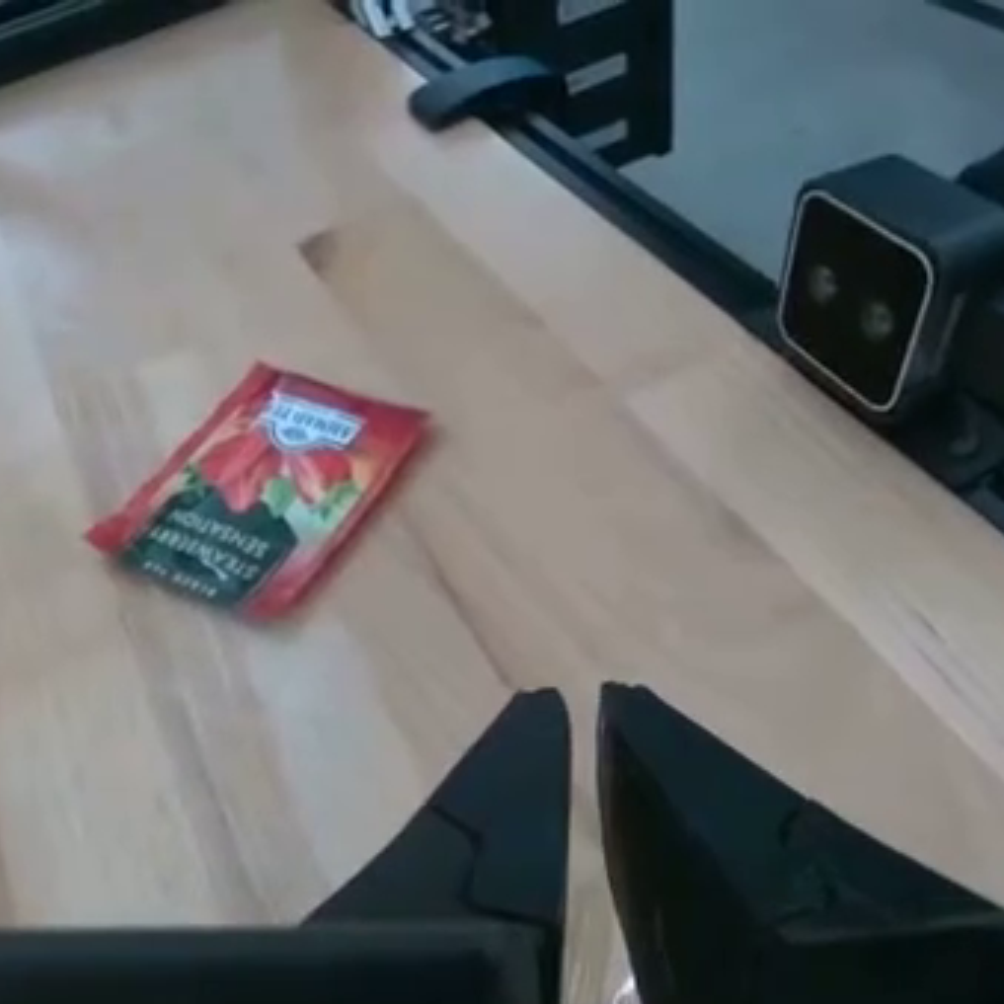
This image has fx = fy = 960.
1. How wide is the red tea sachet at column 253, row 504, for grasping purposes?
Looks like 7.3 centimetres.
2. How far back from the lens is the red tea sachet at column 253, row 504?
I'd say 25.1 centimetres.
